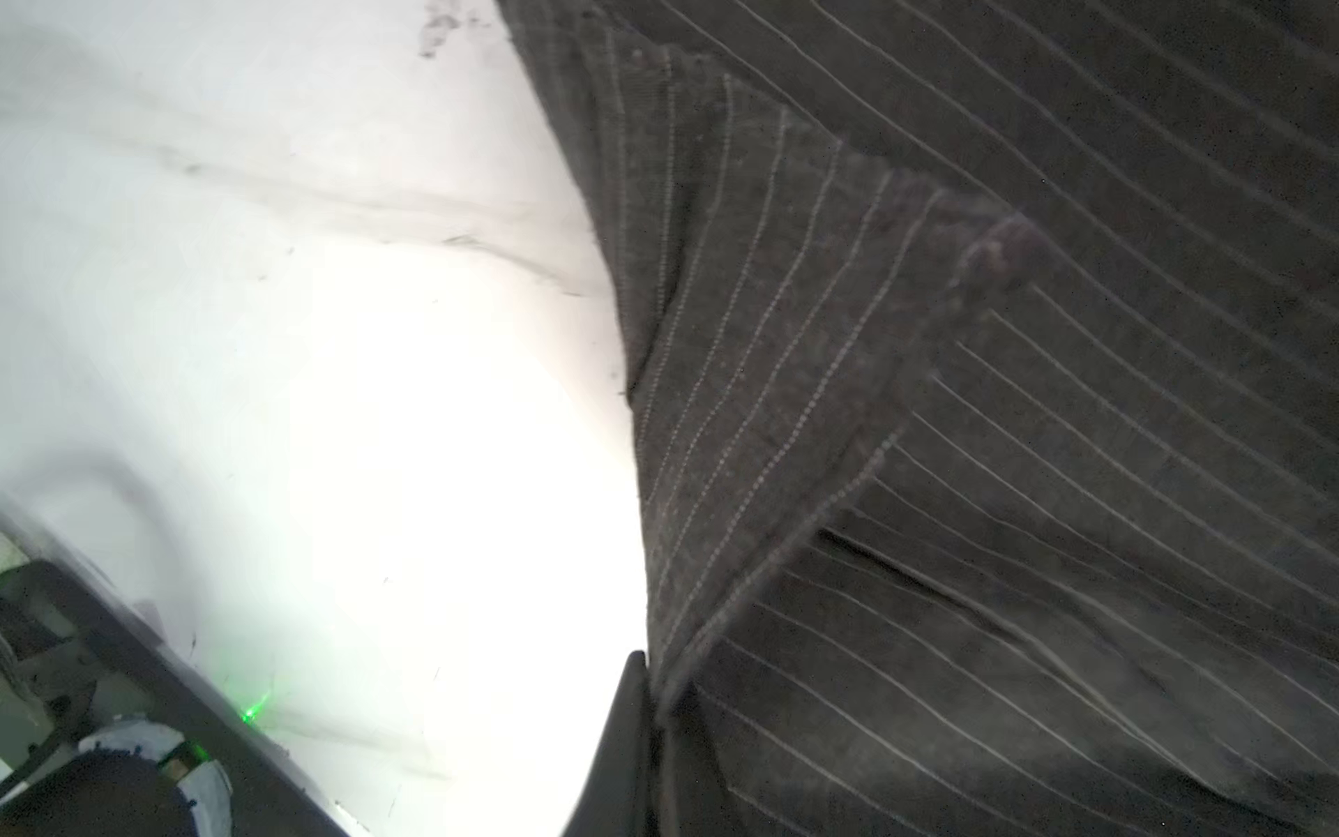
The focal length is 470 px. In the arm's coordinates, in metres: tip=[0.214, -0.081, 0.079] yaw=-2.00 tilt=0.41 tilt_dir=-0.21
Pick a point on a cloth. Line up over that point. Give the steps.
Cloth: pixel (1104, 207)
Going straight down, the gripper lands at: (673, 558)
Gap right in the image ≈ 0.124 m
Gap up in the image ≈ 0.103 m
Image right, in the arm's axes = (cos(yaw), sin(yaw)) = (cos(-2.00), sin(-2.00)) = (-0.416, -0.909)
Image up, in the arm's axes = (-sin(yaw), cos(yaw)) = (0.909, -0.416)
Move = gap right × image right + gap up × image up = 0.124 × (-0.416, -0.909) + 0.103 × (0.909, -0.416) = (0.042, -0.156) m
Goal = tip + move = (0.214, -0.081) + (0.042, -0.156) = (0.256, -0.237) m
Distance to move = √(0.042² + (-0.156)²) = 0.162 m
Lined up before moving (within 0.02 m)? 0.162 ≥ 0.02, so no
